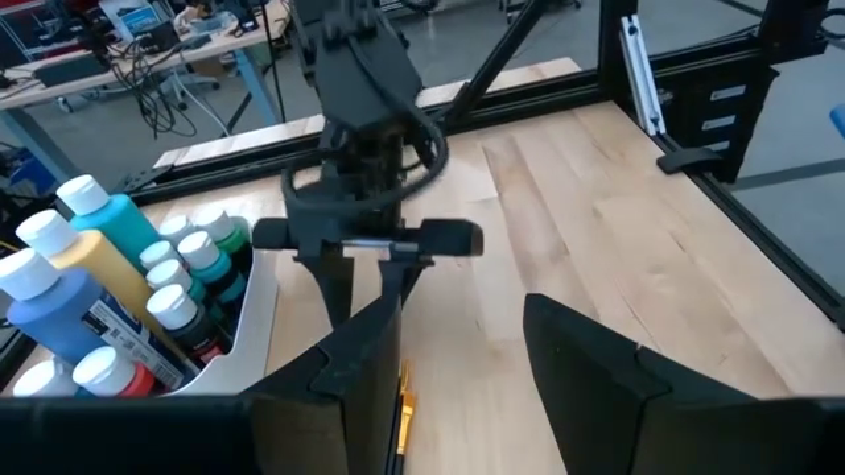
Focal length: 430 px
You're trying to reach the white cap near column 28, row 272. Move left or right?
left
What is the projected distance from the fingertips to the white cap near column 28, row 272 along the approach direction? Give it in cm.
14.8
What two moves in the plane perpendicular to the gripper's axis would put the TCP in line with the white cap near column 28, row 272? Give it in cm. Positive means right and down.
[-26.3, 5.5]
